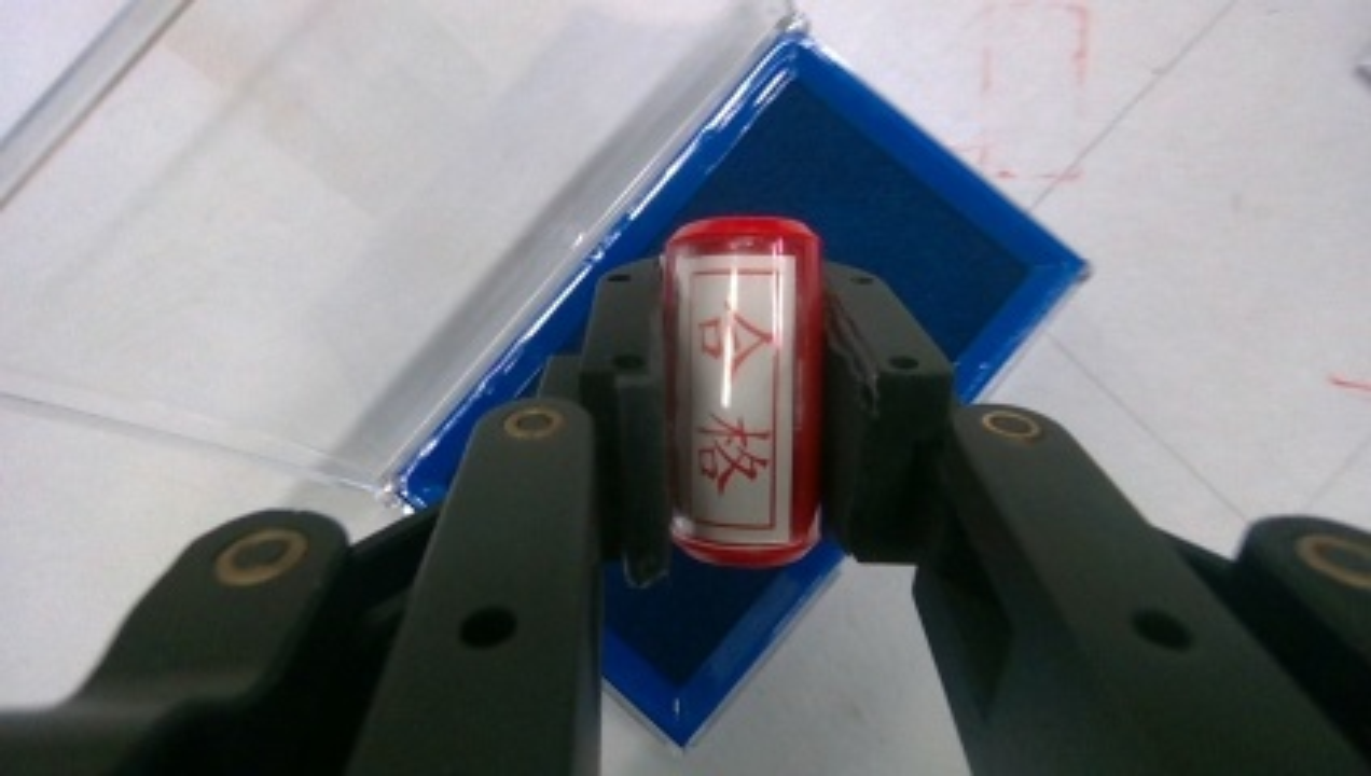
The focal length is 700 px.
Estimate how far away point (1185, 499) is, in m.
0.160
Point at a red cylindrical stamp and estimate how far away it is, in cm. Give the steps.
Pixel: (738, 263)
Edges: (743, 218), (743, 564)
Size in the image = 564 - 218 = 346 px
Actual size ≈ 4.8 cm
Depth = focal length · actual size / size in the image = 700 · 4.8 / 346 = 9.7 cm
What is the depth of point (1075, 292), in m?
0.163
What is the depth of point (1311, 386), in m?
0.161
